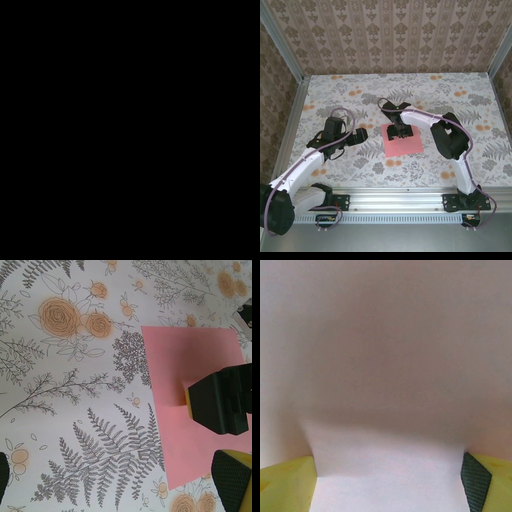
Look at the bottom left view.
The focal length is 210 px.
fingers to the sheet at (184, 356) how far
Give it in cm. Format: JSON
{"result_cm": 21.6}
